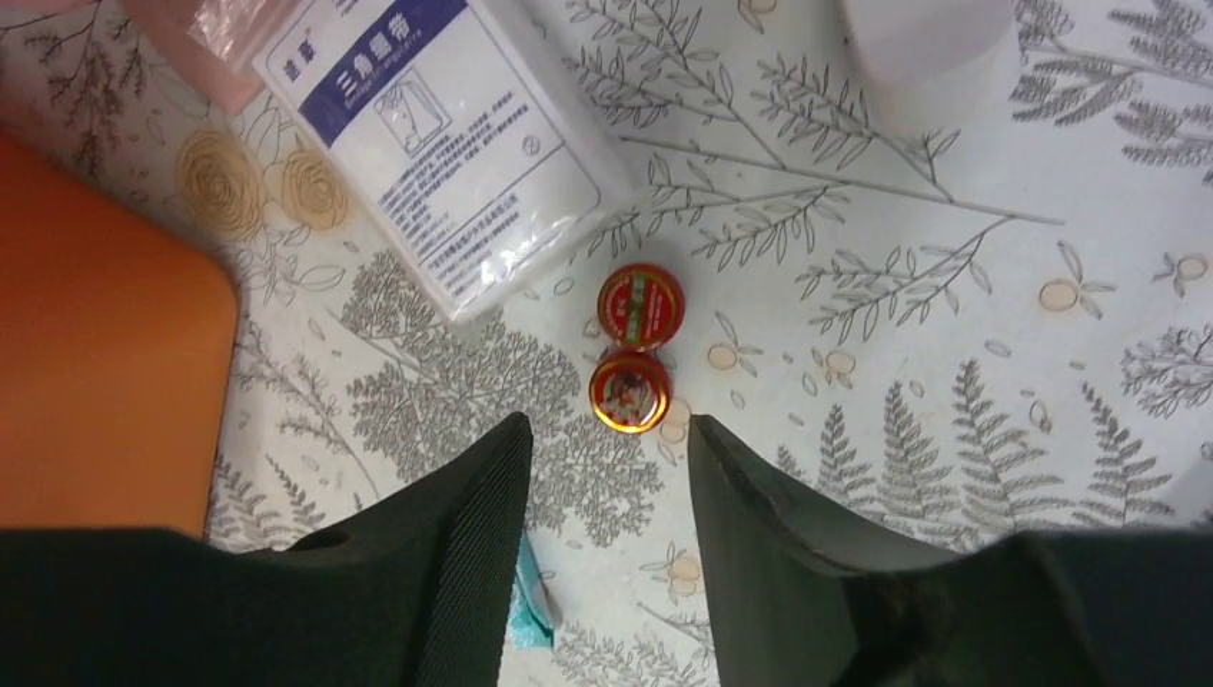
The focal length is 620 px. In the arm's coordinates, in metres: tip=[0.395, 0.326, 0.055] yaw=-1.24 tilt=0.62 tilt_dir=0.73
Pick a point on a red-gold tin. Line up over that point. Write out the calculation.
Red-gold tin: pixel (642, 304)
Spot straight below the gripper: (648, 370)
Offset right in the image ≈ -0.001 m
Offset up in the image ≈ 0.021 m
Image right, in the arm's axes = (cos(yaw), sin(yaw)) = (cos(-1.24), sin(-1.24)) = (0.325, -0.946)
Image up, in the arm's axes = (-sin(yaw), cos(yaw)) = (0.946, 0.325)
Move = offset right × image right + offset up × image up = -0.001 × (0.325, -0.946) + 0.021 × (0.946, 0.325) = (0.020, 0.008) m
New position = tip + move = (0.395, 0.326) + (0.020, 0.008) = (0.415, 0.334) m
Length of the move = √(0.020² + 0.008²) = 0.022 m
Lined up to begin with (within 0.02 m)? 0.022 ≥ 0.02, so no
